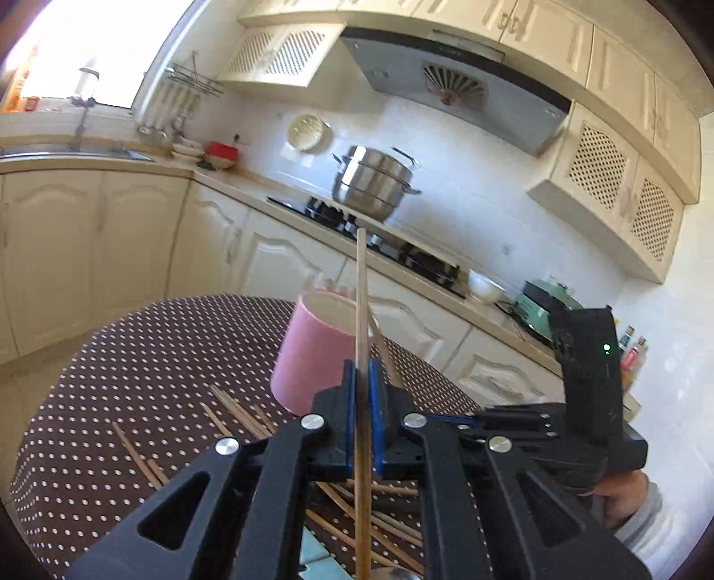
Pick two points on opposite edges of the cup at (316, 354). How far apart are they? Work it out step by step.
True size ≈ 13.3 cm
Opposite edges: (295, 414), (338, 294)
Size in pixels = √((338 − 295)² + (414 − 294)²) = 127 px
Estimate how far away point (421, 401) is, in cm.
36.9
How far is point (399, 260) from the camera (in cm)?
89.1
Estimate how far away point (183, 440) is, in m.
0.165
